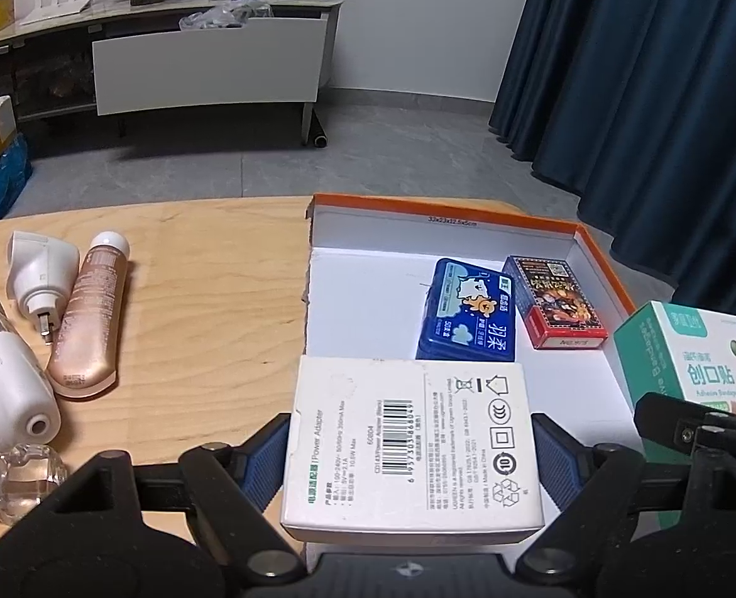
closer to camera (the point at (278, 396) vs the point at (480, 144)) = The point at (278, 396)
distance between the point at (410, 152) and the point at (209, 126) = 0.67 metres
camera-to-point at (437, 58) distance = 1.61 metres
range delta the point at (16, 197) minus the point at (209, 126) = -0.37 metres
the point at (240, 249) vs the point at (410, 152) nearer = The point at (240, 249)
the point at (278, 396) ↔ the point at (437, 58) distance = 1.68 metres
